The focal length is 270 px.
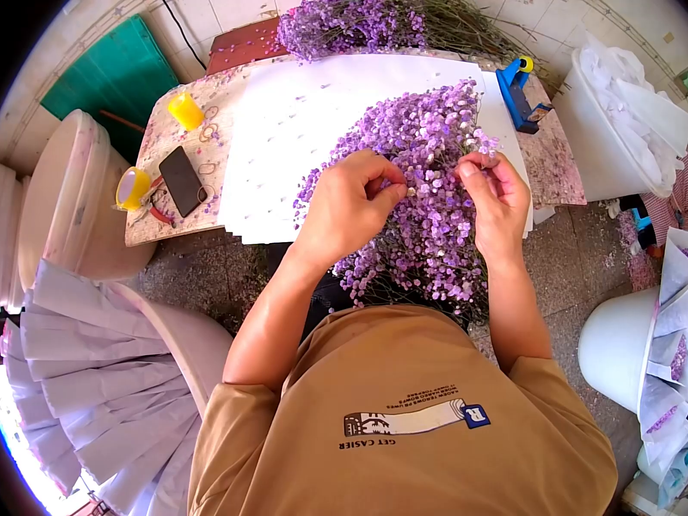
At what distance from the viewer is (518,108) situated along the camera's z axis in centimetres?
47.7

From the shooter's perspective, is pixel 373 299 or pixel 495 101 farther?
pixel 495 101

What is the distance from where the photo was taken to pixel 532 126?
47.4cm

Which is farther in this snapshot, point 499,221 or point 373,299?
point 373,299

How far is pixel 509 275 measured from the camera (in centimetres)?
26.5

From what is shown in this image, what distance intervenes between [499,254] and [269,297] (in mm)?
250

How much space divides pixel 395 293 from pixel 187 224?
0.45 meters

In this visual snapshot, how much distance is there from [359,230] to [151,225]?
21.88 inches

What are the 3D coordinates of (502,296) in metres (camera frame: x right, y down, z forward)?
(0.201, 0.048, 0.291)

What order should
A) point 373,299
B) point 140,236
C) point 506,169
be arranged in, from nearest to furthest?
point 506,169 < point 373,299 < point 140,236

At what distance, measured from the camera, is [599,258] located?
1.13 meters

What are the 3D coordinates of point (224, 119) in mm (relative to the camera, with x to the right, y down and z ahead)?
(-300, -334, 534)

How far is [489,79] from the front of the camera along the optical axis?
20.30 inches

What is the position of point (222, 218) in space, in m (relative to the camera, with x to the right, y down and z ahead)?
(-0.248, -0.081, 0.493)

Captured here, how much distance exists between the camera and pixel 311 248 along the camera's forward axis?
24.7cm

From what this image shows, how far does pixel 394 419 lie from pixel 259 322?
17.5 cm

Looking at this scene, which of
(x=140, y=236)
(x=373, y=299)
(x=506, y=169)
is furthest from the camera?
(x=140, y=236)

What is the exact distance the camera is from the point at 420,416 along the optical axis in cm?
21.1

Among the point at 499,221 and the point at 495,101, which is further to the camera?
the point at 495,101

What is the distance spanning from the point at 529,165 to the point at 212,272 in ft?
4.15

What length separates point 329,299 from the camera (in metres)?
0.42

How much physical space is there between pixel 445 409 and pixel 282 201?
427 mm

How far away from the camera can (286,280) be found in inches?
10.18
